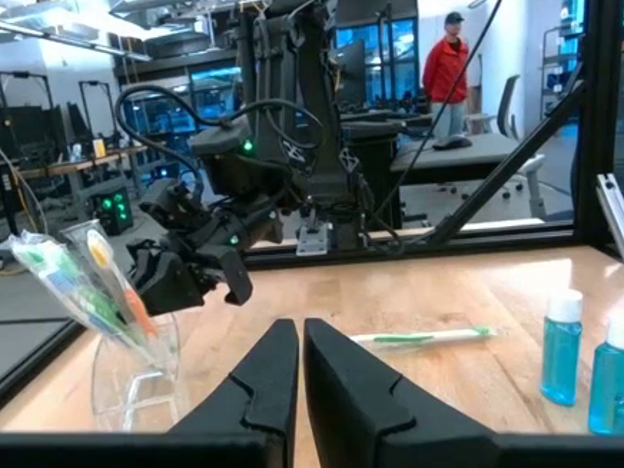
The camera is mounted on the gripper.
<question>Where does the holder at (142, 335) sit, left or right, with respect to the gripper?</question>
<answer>Left</answer>
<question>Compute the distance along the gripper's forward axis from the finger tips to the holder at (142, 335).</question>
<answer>Roughly 23.5 centimetres</answer>
